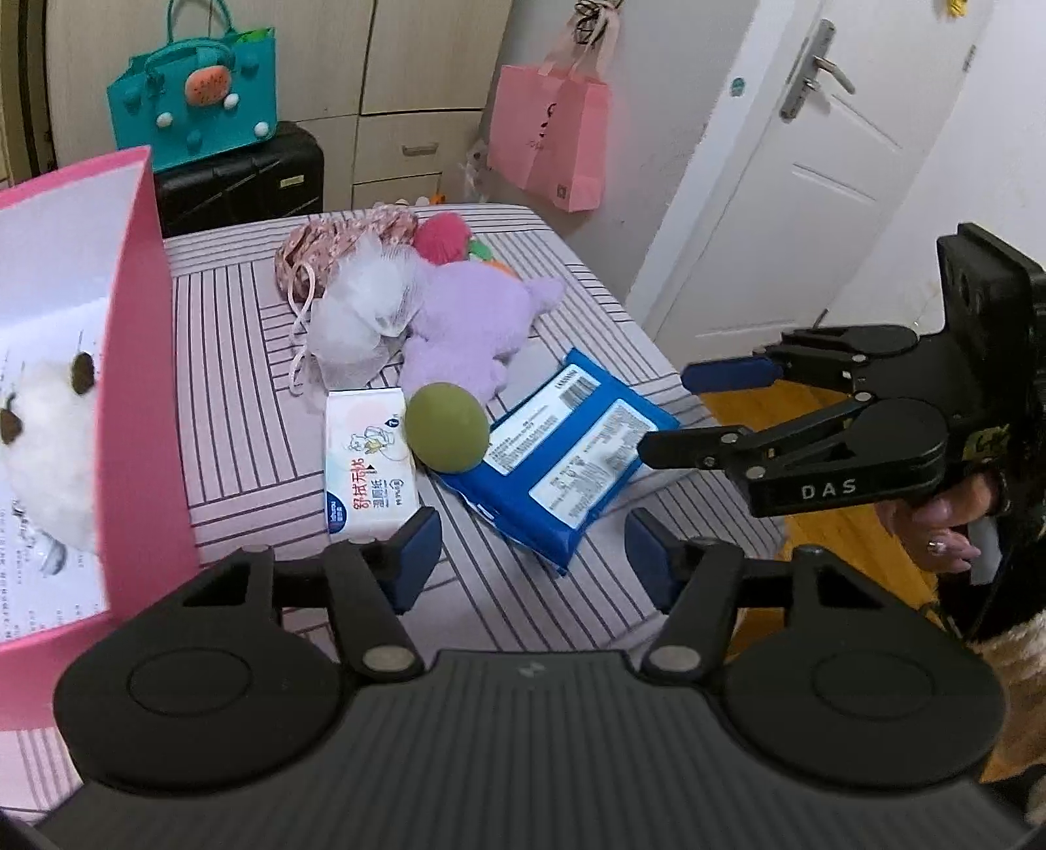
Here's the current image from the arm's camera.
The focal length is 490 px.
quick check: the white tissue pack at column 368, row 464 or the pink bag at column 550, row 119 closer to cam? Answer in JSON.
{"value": "white tissue pack"}
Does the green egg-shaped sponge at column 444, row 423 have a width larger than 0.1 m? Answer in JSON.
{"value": false}
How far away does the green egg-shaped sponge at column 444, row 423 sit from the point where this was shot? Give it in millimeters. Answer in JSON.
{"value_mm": 227}
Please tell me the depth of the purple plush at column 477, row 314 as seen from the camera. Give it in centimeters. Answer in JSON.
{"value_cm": 27.7}
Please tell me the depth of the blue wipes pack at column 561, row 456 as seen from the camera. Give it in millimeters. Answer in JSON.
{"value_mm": 259}
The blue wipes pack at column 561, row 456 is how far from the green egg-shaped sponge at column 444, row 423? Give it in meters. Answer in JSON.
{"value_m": 0.068}
